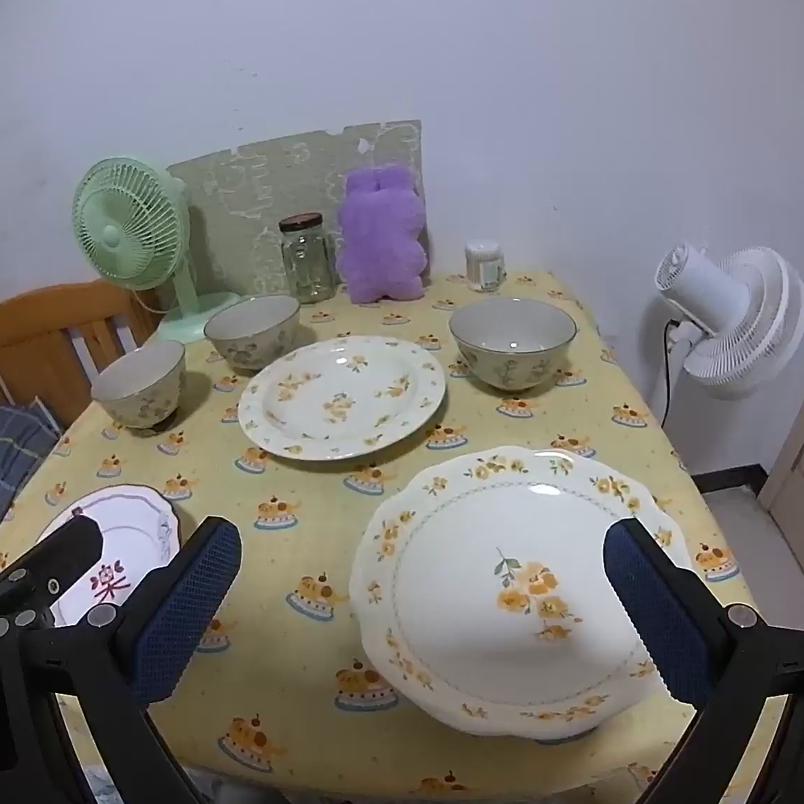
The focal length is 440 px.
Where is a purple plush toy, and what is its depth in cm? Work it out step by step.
Pixel: (380, 262)
Edges: (341, 234), (421, 232)
Size in pixels = √((421 − 341)² + (234 − 232)²) = 80 px
True size ≈ 12.3 cm
Depth = focal length × true size ÷ size in pixels = 440 × 12.3 ÷ 80 = 67.7 cm
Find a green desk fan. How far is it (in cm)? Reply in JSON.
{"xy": [128, 208], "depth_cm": 44.8}
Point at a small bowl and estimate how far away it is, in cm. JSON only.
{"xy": [270, 335], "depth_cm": 46.8}
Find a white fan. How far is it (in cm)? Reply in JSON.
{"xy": [745, 306], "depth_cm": 55.7}
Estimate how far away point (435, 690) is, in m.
0.19
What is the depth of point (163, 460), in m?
0.39
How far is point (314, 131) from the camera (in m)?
0.61
